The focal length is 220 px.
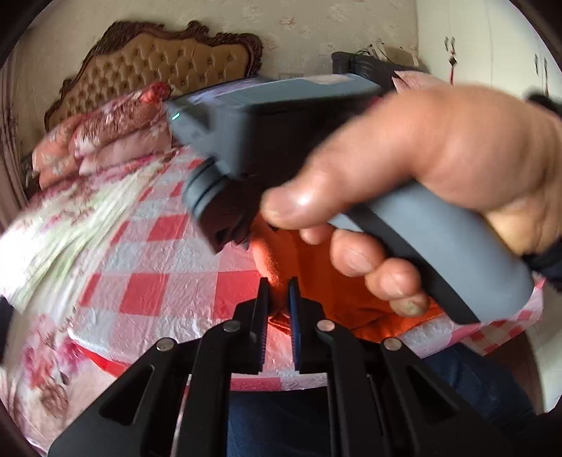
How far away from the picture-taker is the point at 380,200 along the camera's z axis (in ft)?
0.231

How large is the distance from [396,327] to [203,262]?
0.676 feet

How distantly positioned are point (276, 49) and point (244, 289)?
5.301 feet

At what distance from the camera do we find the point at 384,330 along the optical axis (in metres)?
0.160

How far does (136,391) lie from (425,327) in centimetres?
21.9

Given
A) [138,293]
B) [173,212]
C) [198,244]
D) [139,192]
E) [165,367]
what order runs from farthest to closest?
[139,192], [173,212], [198,244], [138,293], [165,367]

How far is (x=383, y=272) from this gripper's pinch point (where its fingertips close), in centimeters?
7.1

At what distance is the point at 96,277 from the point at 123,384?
252 millimetres

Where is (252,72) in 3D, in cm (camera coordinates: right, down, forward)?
(-18.8, -107.3, 118.2)

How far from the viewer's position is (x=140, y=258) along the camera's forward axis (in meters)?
0.236

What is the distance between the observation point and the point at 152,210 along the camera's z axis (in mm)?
319

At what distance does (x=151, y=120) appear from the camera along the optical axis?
33.40 inches

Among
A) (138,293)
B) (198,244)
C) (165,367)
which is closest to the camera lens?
(165,367)

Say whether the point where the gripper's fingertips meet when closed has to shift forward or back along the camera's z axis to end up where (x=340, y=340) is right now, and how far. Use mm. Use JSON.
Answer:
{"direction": "back", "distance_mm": 57}

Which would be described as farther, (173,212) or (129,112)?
(129,112)

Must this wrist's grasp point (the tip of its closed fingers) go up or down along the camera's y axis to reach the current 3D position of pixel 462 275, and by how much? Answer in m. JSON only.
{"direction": "up", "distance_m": 0.021}

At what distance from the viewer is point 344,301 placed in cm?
18.1

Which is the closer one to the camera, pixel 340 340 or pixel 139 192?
pixel 340 340

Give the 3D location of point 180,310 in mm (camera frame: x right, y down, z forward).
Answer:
(-96, 76, 184)

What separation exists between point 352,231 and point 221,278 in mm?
164

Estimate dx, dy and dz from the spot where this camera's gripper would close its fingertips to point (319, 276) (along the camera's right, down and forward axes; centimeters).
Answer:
(3.5, 0.6, 6.1)

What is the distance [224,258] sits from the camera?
23.4 cm

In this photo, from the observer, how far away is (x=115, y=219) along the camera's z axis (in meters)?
0.512

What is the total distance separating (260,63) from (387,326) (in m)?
1.614

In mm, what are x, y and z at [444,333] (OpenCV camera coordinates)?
(158, 99, 149)

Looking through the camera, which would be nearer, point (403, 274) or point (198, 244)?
point (403, 274)

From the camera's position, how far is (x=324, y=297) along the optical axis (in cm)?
18.3
